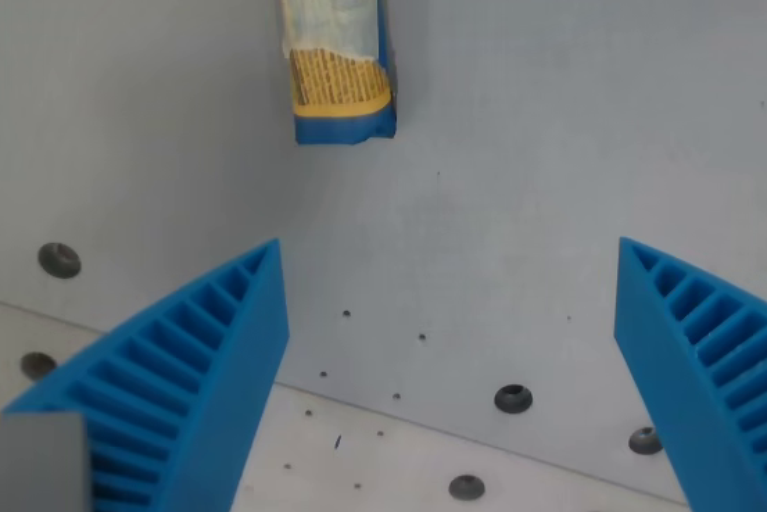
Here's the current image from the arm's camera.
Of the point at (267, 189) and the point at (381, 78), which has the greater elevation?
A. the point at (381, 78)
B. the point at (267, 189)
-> A. the point at (381, 78)
